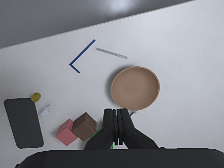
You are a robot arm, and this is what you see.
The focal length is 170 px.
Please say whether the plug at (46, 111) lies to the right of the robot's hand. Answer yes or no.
no
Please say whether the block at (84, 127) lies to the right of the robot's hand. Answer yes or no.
no
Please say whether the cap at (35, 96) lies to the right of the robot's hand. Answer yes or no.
no
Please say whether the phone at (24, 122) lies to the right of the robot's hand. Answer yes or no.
no
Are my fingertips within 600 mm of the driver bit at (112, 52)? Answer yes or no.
yes
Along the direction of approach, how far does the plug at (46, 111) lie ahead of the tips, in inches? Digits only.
9.5
